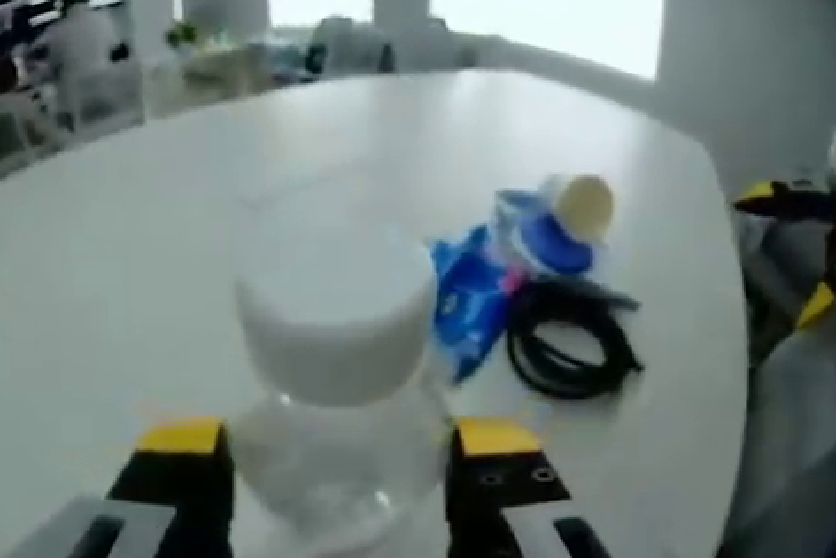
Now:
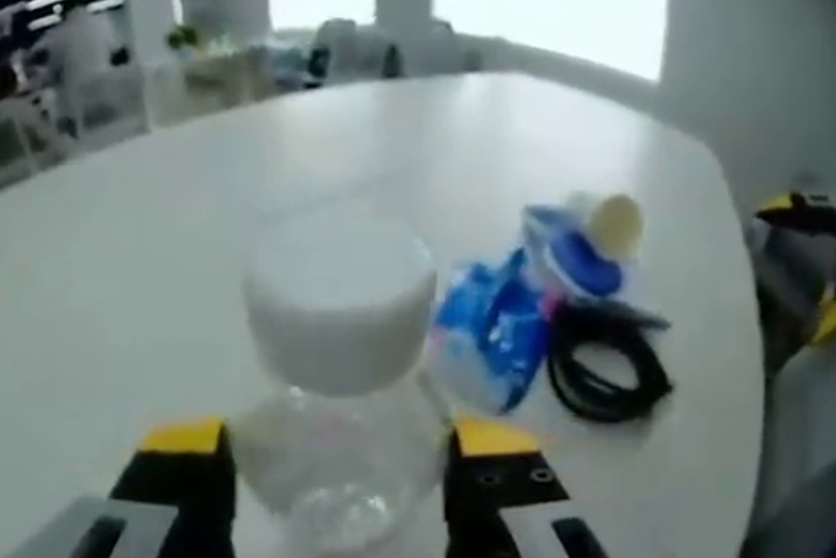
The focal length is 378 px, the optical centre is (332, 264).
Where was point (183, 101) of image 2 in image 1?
[181, 96]
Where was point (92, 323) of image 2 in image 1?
[76, 296]
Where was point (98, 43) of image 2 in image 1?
[98, 39]
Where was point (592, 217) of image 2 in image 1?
[560, 197]
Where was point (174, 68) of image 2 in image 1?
[173, 64]
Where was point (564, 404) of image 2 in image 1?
[523, 380]
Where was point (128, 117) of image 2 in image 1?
[126, 111]
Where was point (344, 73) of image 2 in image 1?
[340, 69]
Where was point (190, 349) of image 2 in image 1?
[162, 318]
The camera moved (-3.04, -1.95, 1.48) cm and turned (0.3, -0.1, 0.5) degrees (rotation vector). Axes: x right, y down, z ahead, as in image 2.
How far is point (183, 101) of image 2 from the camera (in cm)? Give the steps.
Same point in image 1: (181, 96)
Lens distortion: too large to triangulate
Estimated depth ≈ 269.7 cm
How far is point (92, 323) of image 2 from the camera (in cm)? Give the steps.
Same point in image 1: (76, 296)
Lens distortion: too large to triangulate
Estimated depth ≈ 29.9 cm
